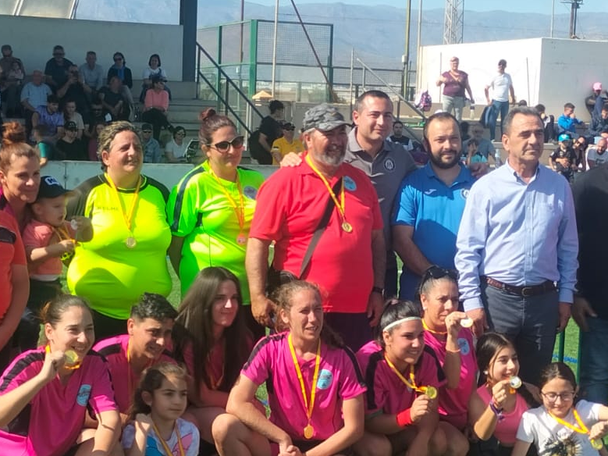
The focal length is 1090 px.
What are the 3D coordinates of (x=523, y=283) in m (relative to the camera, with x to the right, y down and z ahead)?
(1.05, 0.26, 5.27)

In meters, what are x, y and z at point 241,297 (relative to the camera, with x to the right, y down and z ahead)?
(-0.31, 0.35, 5.43)

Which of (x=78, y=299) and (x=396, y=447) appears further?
(x=396, y=447)

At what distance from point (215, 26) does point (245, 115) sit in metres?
3.17

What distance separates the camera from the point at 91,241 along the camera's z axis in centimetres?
517

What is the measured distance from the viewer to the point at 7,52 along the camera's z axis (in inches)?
765

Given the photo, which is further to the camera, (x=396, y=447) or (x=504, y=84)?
(x=504, y=84)

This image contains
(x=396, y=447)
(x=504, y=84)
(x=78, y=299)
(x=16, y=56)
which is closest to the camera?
(x=78, y=299)

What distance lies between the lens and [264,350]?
4861 mm

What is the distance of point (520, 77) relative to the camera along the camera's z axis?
3045 centimetres

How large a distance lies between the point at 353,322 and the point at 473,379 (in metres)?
0.65

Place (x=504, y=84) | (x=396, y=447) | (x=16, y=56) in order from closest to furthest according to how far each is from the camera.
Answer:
(x=396, y=447)
(x=16, y=56)
(x=504, y=84)

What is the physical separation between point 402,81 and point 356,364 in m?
25.9

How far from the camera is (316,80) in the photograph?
27.2m

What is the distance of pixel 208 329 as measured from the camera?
5093mm

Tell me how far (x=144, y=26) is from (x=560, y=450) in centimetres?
1876

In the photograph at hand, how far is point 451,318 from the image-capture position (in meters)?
5.06

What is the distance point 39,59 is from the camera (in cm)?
2160

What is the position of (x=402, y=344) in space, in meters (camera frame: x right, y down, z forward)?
(0.44, 0.52, 4.92)

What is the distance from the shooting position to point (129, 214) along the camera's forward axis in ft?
17.2

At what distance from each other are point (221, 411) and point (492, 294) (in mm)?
1454

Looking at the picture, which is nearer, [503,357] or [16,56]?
[503,357]

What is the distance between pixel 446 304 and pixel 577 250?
0.76 m
